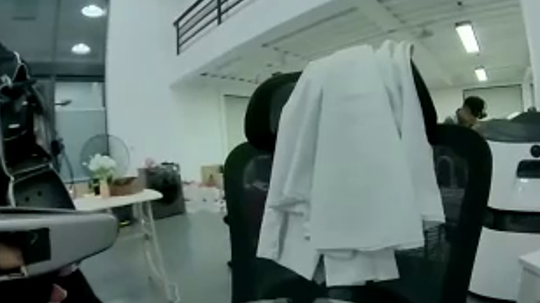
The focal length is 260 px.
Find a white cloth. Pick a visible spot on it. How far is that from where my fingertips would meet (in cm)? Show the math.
Where the fingertips would meet: pixel (284, 289), depth ≈ 10.7 cm
White cloth: pixel (351, 190), depth ≈ 38.9 cm
Ahead = object depth - fingertip depth = 38.9 - 10.7 = 28.2 cm
Right of the fingertips ≈ 8.4 cm
Down from the fingertips ≈ -1.7 cm
Distance = √(ahead² + right² + down²) = √(28.2² + 8.4² + (-1.7)²) = 29.5 cm
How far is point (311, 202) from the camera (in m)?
0.42
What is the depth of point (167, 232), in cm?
316.9
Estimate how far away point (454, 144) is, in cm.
40.8
